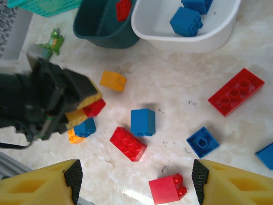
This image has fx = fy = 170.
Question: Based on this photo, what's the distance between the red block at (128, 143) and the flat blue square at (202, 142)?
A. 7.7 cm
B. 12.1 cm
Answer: B

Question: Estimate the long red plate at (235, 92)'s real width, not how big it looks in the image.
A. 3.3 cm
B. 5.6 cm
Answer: A

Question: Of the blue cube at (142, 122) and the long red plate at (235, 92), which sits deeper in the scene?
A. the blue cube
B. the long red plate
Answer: A

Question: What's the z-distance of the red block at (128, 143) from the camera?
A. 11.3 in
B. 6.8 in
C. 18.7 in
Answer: A

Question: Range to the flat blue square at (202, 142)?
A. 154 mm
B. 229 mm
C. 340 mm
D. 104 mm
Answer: B

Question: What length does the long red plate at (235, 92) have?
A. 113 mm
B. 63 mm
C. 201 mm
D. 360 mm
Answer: B

